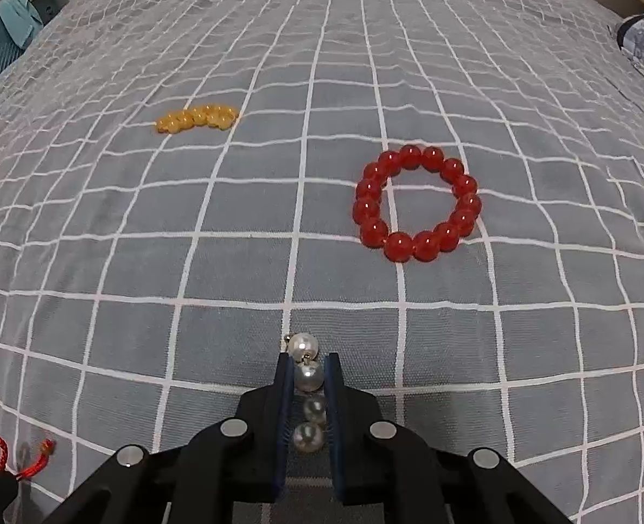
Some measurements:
(1) Between the point at [362, 298] and the point at [361, 79], what's the distance? Give it in millimeters.
Solution: 189 mm
(2) What is the true 3D distance from the point at [229, 322] to the point at [169, 238]? Give it in millimeters.
Solution: 59 mm
(3) Pick the farther one: the point at [229, 78] or the point at [229, 322].
Solution: The point at [229, 78]
(4) Hey, which is nearer the camera, the point at [169, 238] or the point at [361, 79]?
Solution: The point at [169, 238]
